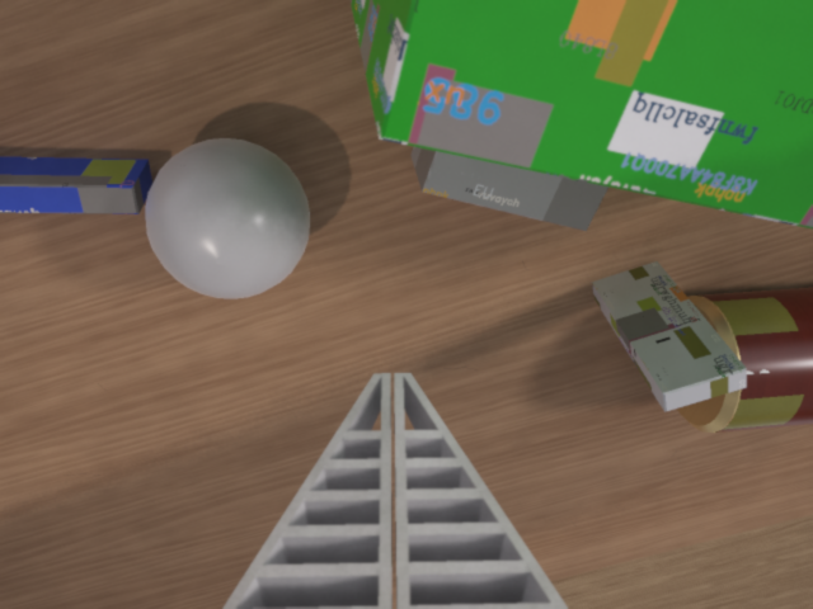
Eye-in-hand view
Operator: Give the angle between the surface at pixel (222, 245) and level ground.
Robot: 10°
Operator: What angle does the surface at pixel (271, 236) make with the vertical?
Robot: 53°
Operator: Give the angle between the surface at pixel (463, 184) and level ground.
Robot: 0°
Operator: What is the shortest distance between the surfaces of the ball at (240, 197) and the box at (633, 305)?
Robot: 15.9 centimetres
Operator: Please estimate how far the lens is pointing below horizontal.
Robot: 54°
